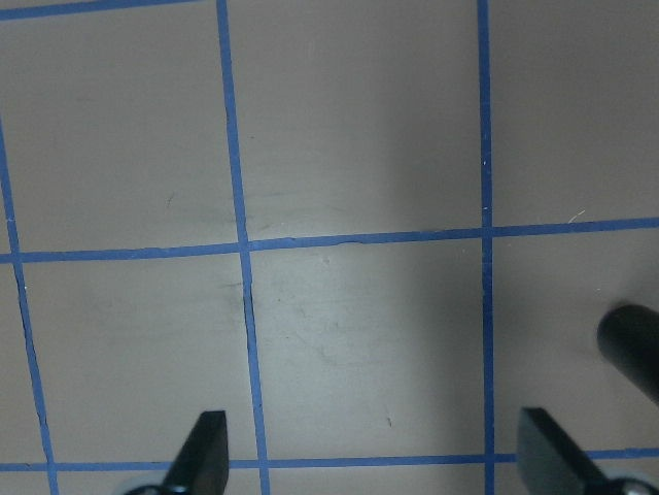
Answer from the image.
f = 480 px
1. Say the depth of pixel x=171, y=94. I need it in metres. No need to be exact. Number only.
0.46
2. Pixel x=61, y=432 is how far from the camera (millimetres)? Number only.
525
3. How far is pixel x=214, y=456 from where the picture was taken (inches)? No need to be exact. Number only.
5
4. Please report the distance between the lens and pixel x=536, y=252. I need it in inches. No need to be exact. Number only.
18
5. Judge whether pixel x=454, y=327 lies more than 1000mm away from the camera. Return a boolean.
false
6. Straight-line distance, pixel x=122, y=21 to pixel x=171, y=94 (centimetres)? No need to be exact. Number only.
8
